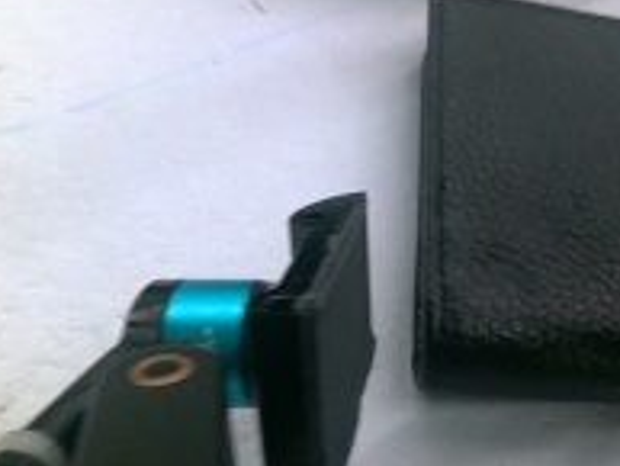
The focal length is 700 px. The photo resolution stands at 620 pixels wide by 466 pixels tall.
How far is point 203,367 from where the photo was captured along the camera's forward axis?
72 mm

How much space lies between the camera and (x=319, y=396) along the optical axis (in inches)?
2.95

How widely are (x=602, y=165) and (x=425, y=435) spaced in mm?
58

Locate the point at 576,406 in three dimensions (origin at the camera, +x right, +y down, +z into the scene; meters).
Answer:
(0.047, 0.031, 0.118)

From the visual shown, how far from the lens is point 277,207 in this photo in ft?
0.472

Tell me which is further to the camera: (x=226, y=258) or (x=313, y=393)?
(x=226, y=258)

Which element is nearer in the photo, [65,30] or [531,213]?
[531,213]

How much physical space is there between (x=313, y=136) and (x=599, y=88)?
0.063 metres

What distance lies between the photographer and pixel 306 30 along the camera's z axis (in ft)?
0.587

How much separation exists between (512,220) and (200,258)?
0.059m

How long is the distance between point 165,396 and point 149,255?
0.071 m

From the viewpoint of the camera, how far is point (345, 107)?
0.533ft

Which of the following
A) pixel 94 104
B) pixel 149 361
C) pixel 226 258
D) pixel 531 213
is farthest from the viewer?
pixel 94 104

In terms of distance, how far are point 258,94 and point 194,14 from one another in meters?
0.032

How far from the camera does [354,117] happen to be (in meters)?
0.161

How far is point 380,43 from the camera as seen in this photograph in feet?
0.580

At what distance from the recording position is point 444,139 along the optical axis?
0.123 metres

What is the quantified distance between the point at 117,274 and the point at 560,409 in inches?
3.25

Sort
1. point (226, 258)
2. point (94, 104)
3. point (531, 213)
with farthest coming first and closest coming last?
point (94, 104) → point (226, 258) → point (531, 213)

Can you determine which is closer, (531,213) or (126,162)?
(531,213)

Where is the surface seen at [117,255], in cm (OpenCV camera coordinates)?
(-3.4, 0.4, 13.6)

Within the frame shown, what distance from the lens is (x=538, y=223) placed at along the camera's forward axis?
110 mm

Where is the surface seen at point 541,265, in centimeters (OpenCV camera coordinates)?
(3.5, 0.5, 10.3)
